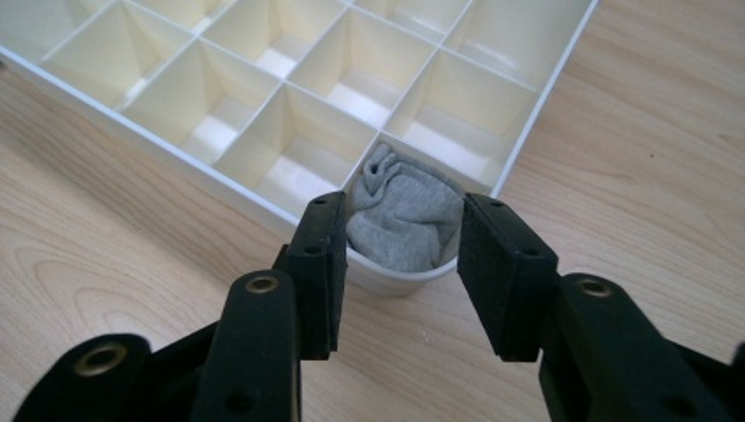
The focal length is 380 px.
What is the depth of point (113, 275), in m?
0.21
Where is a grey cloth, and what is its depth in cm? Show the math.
Pixel: (405, 197)
Edges: (353, 188), (449, 240)
Size in pixels = sqrt((449 - 353)**2 + (240 - 188)**2) = 109 px
Actual size ~ 5.2 cm
Depth = focal length * actual size / size in pixels = 380 * 5.2 / 109 = 18.1 cm
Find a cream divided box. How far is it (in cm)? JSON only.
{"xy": [257, 90], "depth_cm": 22.0}
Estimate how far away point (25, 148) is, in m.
0.23
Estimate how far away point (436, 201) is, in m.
0.18
